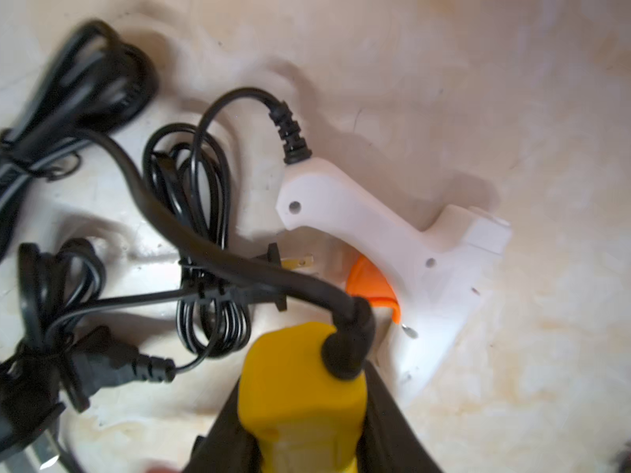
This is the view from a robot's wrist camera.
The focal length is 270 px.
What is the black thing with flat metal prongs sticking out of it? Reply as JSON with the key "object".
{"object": "power plug"}
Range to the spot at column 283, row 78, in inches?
It's roughly 4.2 inches from the lens.
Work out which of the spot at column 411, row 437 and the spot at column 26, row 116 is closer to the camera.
The spot at column 411, row 437 sits closer.
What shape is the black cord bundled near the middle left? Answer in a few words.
Long, narrow loops
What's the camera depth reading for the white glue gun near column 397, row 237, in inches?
It's about 4.5 inches away.
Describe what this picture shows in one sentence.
A white glue gun with an orange trigger lies on a pale, mottled surface beside several bundles of black cable, with a blurry yellow object and a thick dark cord in the foreground.
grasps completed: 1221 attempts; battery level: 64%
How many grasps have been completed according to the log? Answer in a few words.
1221 attempts
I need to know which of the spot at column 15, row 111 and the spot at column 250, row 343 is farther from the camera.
The more distant is the spot at column 250, row 343.
